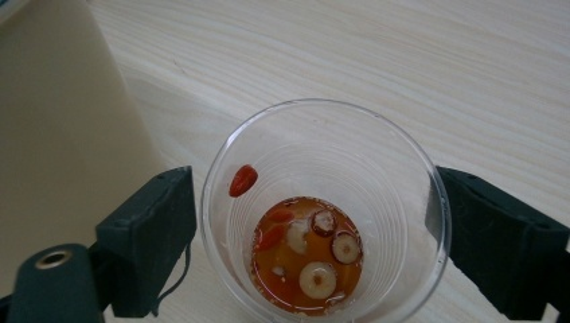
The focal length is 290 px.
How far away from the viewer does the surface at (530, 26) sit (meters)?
Roughly 0.273 m
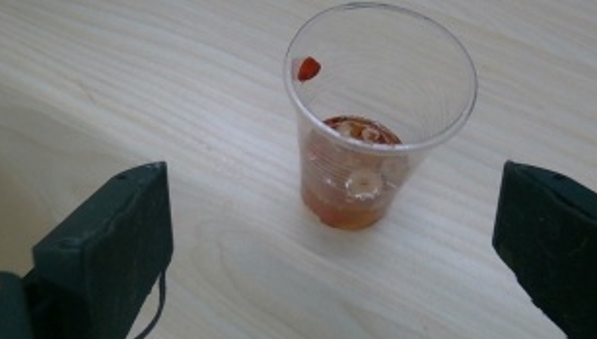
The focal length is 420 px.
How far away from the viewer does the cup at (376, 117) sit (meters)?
Roughly 0.200 m
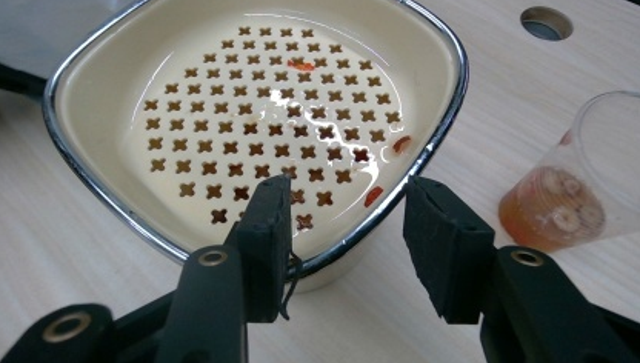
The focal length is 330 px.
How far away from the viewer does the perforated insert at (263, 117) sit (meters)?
Roughly 0.199 m
